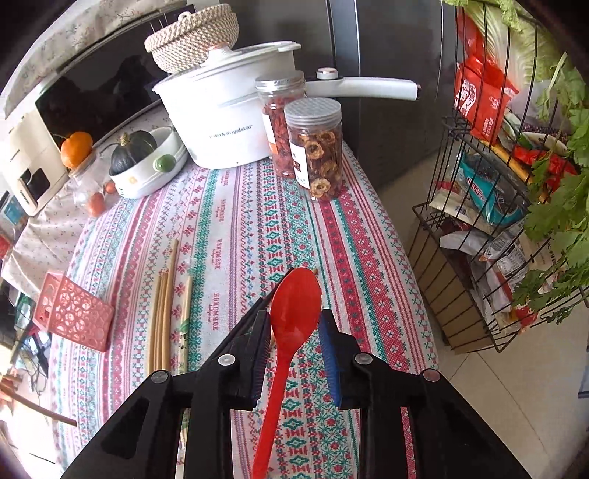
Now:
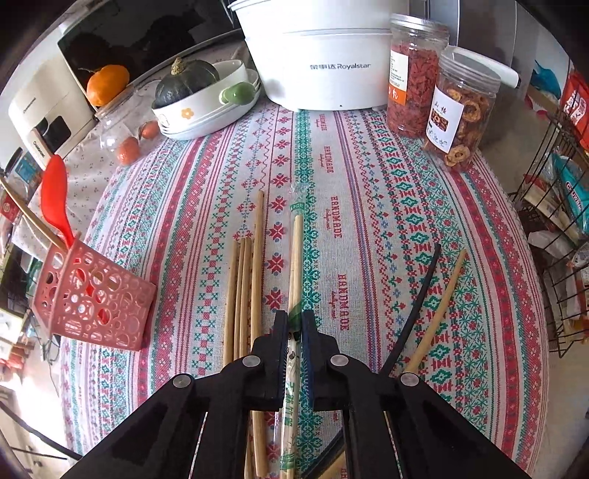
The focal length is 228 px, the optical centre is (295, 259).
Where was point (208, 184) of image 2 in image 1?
[147, 236]
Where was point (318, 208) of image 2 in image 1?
[209, 249]
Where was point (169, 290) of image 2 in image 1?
[122, 310]
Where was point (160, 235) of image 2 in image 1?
[117, 273]
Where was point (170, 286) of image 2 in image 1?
[122, 307]
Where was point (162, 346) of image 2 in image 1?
[117, 347]
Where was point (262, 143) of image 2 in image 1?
[183, 201]
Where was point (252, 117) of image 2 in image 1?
[180, 177]
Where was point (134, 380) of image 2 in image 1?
[100, 373]
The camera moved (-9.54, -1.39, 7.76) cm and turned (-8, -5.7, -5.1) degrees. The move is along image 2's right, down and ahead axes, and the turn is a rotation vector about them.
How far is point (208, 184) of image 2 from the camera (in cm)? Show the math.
Same point in image 1: (147, 236)
Lens distortion: too large to triangulate
Estimated depth ≈ 22.6 cm
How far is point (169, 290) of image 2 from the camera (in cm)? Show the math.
Same point in image 1: (122, 310)
Lens distortion: too large to triangulate
Estimated depth ≈ 18.1 cm
